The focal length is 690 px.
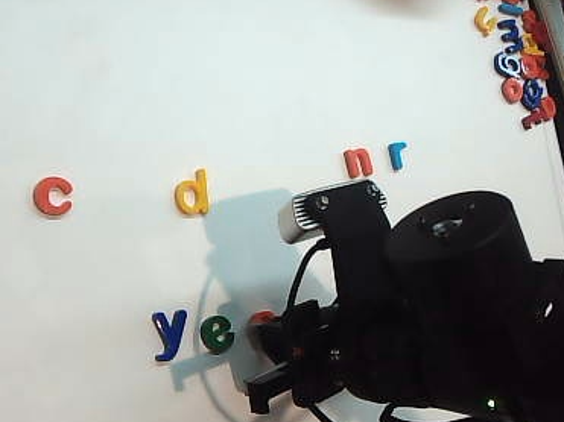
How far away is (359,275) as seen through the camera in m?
0.391

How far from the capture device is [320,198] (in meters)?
0.403

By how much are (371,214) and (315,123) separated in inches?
6.52

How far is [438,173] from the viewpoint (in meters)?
0.615

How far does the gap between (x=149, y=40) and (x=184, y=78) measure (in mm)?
35

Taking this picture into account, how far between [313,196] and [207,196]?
0.359ft

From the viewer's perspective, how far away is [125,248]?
45.0cm

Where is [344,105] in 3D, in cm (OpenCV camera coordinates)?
(5.2, -8.8, 57.3)

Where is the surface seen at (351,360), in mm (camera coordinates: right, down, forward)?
(40, 85, 387)

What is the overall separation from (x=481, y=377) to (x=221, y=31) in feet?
1.074

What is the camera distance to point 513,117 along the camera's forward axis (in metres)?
0.684

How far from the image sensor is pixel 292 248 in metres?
0.517

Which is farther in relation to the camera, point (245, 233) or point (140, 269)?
point (245, 233)

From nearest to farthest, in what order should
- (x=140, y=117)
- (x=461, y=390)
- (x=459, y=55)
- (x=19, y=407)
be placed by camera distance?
(x=461, y=390) < (x=19, y=407) < (x=140, y=117) < (x=459, y=55)

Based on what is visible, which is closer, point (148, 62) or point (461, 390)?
point (461, 390)

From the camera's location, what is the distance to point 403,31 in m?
0.627

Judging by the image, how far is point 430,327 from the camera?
316 mm

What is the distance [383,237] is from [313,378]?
0.091m

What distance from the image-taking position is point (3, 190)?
1.373 ft

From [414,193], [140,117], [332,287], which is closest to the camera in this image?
[140,117]

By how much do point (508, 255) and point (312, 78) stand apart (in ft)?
1.002

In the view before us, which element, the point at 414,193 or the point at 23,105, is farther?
the point at 414,193

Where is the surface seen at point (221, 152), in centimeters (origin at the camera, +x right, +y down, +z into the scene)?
(-4.4, -4.2, 50.2)
